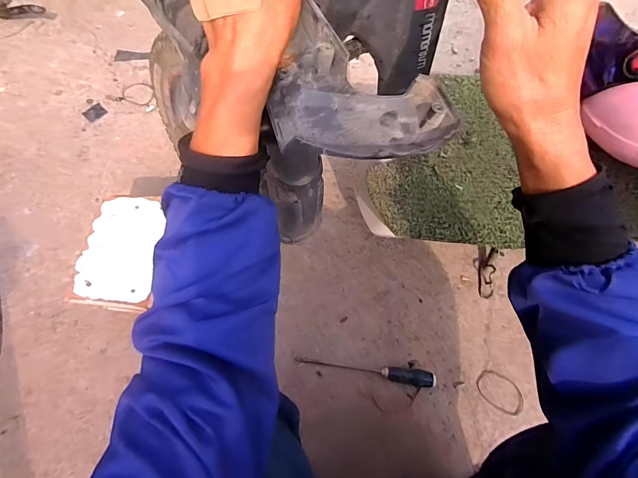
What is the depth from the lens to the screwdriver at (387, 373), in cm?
69.5
